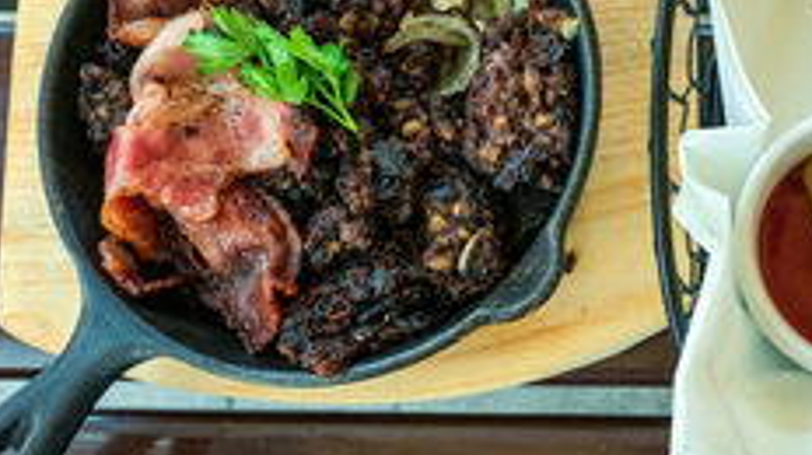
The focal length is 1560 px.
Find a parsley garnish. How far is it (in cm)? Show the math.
Pixel: (278, 64)
Edge pixels: (190, 33), (355, 92)
Apparent size = √((355 − 190)² + (92 − 33)²) = 175 px
True size ≈ 5.0 cm
Distance from the camera = focal length × true size / apparent size = 1560 × 5.0 / 175 = 44.6 cm
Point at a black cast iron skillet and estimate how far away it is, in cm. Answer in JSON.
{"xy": [180, 316], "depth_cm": 45.7}
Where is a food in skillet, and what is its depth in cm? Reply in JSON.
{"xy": [327, 110], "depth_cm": 45.1}
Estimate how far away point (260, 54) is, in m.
0.45
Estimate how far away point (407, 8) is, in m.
0.48
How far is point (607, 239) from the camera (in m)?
0.50
